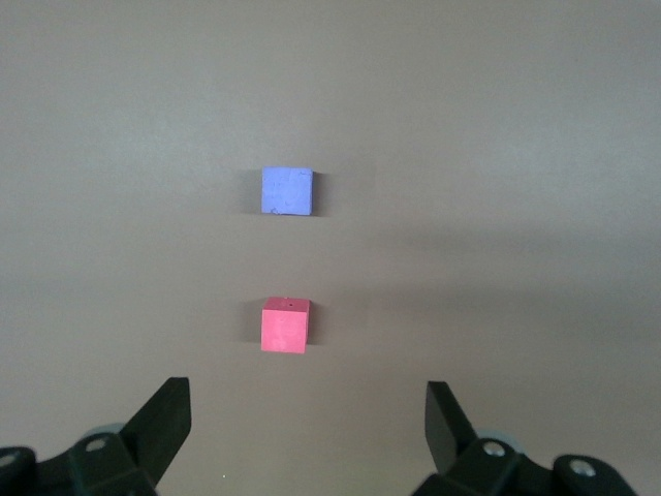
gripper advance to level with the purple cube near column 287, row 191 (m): 0.36
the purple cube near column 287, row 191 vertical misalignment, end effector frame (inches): 4 up
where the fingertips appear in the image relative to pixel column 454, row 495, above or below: above
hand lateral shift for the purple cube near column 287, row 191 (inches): 2 left
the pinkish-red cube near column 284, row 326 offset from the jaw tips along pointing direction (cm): 37
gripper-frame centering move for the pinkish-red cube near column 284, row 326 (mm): 56 left and 69 down
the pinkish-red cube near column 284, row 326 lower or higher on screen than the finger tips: higher
